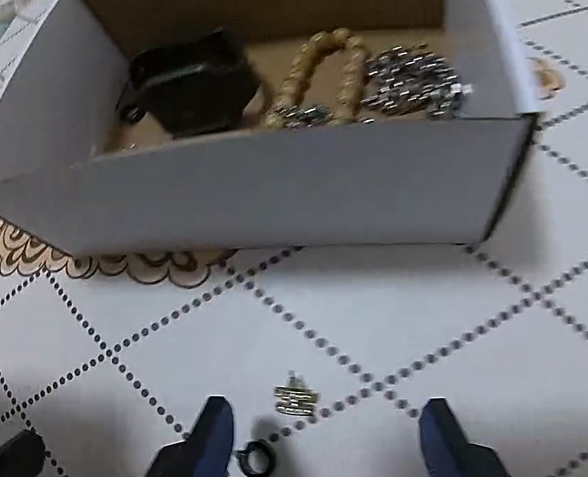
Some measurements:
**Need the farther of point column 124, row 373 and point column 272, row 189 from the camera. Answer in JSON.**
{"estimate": "point column 124, row 373"}

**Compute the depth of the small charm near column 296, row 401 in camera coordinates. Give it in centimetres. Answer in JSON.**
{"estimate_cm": 13.6}

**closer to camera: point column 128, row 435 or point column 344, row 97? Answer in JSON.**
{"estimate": "point column 128, row 435"}

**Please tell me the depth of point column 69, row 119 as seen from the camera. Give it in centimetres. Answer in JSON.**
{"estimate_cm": 17.5}

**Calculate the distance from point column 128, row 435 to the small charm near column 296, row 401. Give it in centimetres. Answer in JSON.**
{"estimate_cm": 6.8}

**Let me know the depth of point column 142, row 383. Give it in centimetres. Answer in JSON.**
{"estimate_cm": 15.2}

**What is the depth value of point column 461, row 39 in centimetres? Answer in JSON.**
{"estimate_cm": 15.1}

